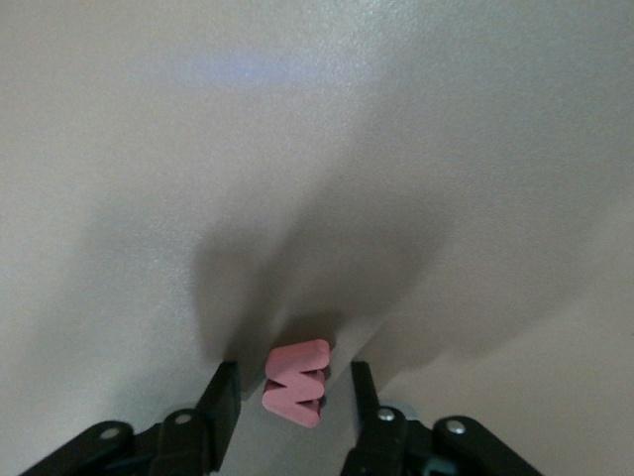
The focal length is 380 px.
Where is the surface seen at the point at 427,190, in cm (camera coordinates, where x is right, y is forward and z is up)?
(3.8, 13.4, 1.7)

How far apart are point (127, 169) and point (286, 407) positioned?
0.107 m

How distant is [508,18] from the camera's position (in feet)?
0.391

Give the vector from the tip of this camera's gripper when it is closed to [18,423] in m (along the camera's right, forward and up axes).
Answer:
(-0.119, 0.000, -0.020)

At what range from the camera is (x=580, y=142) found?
0.424 feet

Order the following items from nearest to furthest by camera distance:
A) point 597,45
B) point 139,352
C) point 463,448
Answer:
point 463,448 → point 597,45 → point 139,352

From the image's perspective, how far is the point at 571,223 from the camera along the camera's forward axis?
0.137 m

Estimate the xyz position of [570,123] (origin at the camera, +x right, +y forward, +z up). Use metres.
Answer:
(0.084, 0.128, 0.039)

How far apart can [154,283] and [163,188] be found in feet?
0.120

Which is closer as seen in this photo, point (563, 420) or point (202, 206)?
point (202, 206)

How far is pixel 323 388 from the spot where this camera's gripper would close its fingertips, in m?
0.020

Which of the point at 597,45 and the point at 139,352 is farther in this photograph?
the point at 139,352

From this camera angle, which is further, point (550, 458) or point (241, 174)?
point (550, 458)

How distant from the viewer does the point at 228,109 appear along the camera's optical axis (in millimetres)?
128

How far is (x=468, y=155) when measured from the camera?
0.131 metres

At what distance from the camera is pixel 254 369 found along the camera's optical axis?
0.155 m

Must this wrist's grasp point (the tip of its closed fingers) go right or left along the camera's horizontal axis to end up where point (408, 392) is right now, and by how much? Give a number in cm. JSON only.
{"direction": "right", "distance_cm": 4.8}

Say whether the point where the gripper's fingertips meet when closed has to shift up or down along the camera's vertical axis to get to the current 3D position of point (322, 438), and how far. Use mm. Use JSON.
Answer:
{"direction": "down", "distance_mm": 26}

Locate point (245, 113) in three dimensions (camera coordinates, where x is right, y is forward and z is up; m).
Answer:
(-0.025, 0.128, 0.042)

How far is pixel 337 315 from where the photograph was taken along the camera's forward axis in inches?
5.83

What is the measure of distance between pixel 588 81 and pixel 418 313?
97 mm

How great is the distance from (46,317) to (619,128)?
0.221 metres

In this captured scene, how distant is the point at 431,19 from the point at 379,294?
0.309 ft

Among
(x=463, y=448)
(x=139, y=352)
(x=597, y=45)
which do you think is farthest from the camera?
(x=139, y=352)

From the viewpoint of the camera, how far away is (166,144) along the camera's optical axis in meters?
0.131

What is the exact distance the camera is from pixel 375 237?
13.9 centimetres

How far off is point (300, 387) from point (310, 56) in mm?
119
